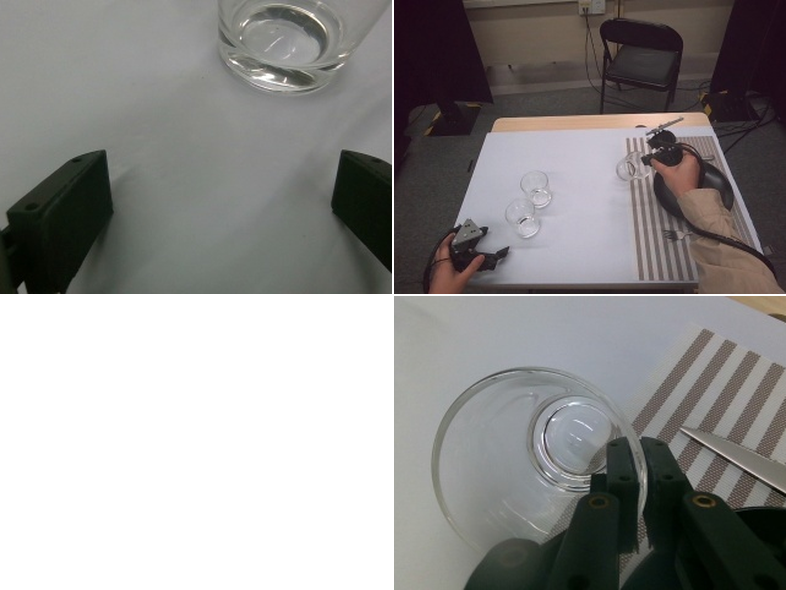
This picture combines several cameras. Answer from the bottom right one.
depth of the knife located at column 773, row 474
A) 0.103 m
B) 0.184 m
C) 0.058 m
B
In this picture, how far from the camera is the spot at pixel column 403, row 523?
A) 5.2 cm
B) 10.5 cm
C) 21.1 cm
C
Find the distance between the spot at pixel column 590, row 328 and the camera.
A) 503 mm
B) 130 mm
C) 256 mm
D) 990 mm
C
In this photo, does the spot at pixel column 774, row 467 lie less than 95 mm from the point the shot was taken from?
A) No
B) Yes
A
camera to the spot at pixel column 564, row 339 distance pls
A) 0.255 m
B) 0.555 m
A
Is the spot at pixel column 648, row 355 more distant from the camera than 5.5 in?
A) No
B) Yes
B
